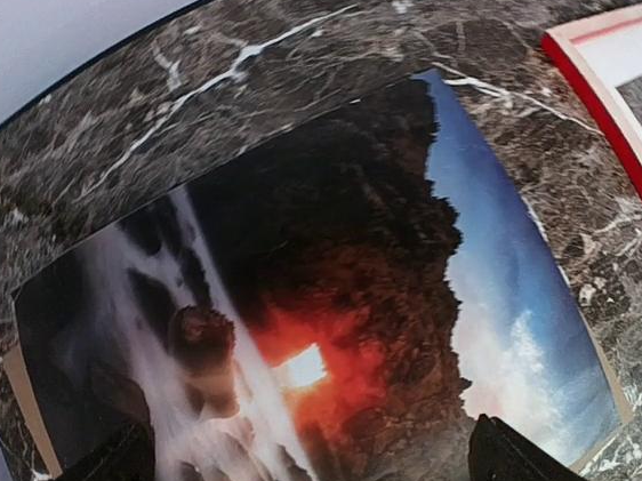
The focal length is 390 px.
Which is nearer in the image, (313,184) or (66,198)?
(313,184)

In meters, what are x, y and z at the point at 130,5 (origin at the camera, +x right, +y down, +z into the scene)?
(-0.182, -0.229, 0.301)

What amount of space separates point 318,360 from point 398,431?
67 mm

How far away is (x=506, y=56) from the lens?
27.6cm

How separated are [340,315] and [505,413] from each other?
0.411 feet

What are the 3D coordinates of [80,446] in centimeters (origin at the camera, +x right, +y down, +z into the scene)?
(-17.9, 15.6, 22.8)

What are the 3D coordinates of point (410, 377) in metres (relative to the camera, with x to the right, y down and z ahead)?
(0.055, 0.083, 0.226)

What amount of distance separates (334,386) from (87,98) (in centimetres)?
32.2

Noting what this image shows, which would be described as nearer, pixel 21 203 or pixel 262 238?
pixel 262 238

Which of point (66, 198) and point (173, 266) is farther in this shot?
point (66, 198)

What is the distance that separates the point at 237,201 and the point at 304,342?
103 mm

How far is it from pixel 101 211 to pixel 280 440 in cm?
21.4

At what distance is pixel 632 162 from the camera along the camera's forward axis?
0.779 ft

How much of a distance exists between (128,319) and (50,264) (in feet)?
0.295

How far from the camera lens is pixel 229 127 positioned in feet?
0.914

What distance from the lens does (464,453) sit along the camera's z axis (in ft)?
0.693

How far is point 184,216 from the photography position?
260 mm

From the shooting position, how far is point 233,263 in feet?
0.819

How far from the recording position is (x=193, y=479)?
21.9 cm

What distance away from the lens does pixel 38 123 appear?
0.302m

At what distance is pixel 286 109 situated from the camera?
27.8 centimetres
